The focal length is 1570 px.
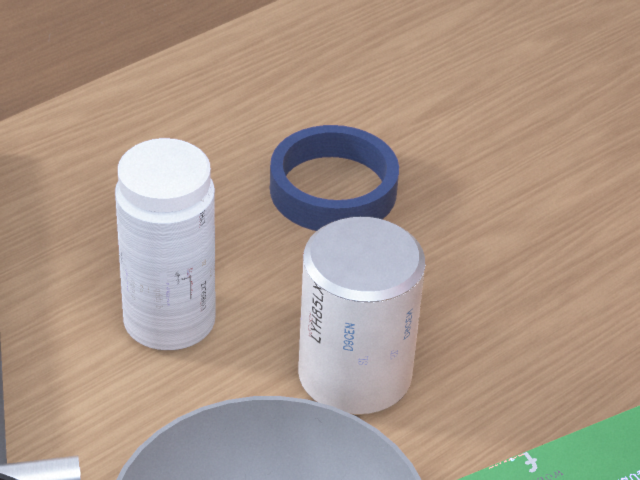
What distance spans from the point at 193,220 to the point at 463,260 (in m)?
0.236

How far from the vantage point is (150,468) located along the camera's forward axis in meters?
0.918

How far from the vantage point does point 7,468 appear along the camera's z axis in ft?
3.031

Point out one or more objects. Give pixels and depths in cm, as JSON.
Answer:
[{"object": "can", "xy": [360, 314], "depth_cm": 93.3}]

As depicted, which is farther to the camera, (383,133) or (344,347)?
(383,133)

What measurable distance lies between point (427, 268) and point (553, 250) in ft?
0.308

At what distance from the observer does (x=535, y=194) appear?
1.164 metres

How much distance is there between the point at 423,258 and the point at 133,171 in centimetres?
18.4

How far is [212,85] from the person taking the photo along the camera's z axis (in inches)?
49.04

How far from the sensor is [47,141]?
3.893 ft

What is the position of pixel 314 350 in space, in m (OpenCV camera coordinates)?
(-0.003, 0.068, 0.973)

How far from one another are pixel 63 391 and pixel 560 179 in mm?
411

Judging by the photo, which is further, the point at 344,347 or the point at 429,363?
the point at 429,363

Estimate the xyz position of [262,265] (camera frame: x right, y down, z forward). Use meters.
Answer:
(-0.040, 0.018, 1.097)

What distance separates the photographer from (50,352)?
102.9 cm

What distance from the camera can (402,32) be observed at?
4.295 ft

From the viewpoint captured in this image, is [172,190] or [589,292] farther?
[589,292]

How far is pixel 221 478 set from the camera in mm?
942
